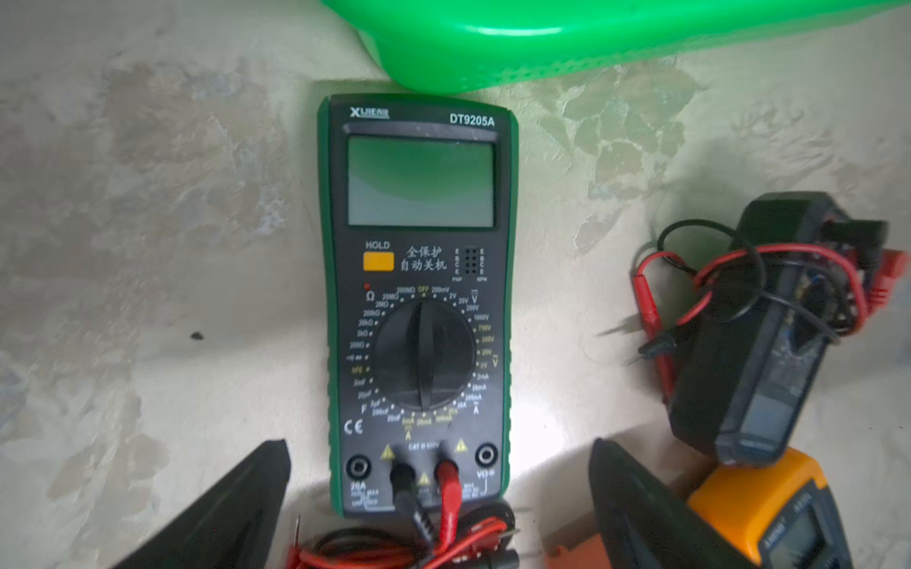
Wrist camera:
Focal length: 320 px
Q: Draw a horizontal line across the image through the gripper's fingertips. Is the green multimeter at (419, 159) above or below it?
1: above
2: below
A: 1
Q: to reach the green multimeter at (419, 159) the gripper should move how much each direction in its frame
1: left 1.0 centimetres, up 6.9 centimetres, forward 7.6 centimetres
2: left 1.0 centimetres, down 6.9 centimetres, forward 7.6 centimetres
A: 1
